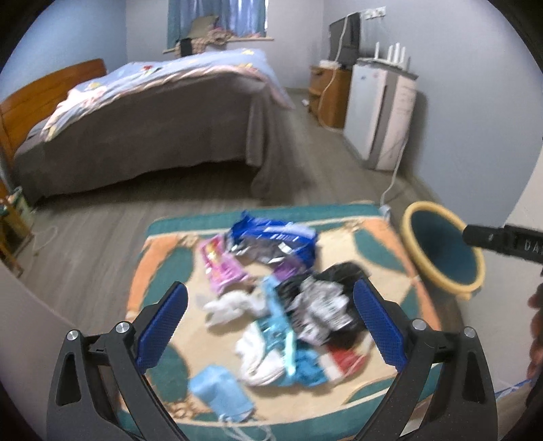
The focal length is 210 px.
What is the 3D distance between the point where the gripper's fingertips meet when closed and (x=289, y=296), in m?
0.14

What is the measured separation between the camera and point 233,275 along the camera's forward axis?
309 millimetres

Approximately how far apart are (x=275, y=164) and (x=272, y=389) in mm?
813

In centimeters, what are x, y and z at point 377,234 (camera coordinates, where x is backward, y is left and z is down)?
(-39.1, -21.5, 2.2)

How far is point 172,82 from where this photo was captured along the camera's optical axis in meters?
0.58

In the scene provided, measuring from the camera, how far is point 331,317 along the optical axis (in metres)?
0.22

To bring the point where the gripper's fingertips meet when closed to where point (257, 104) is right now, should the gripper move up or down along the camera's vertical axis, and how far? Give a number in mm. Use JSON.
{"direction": "up", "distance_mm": 437}

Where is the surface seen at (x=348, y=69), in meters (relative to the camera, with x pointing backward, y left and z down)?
(-1.205, -0.586, -1.190)

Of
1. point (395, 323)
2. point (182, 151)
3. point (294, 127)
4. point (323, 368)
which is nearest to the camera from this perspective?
point (395, 323)

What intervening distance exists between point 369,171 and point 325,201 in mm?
433

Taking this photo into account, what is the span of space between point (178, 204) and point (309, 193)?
556 mm

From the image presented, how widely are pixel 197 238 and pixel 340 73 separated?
60.37 inches

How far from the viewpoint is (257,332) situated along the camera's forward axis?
9.94 inches

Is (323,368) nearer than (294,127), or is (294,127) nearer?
(323,368)

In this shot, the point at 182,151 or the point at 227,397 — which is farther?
the point at 182,151

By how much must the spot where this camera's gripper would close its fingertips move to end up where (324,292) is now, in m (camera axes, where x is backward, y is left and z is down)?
(-0.117, -0.066, 0.051)

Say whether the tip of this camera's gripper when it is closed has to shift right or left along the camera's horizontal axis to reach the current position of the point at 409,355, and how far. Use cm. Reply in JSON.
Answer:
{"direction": "right", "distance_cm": 4.9}

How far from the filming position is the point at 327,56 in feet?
7.56

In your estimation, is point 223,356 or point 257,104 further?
point 257,104

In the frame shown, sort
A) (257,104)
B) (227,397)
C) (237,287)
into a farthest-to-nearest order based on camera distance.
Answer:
1. (257,104)
2. (237,287)
3. (227,397)

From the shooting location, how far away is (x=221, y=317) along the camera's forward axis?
260 mm

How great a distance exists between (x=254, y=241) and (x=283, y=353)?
0.18 meters

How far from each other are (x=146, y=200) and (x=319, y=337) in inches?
35.88

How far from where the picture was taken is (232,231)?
351 millimetres

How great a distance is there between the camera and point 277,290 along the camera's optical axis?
277 millimetres

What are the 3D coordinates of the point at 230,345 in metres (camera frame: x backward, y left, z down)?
(-0.253, 0.057, 0.169)

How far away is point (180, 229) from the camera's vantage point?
388mm
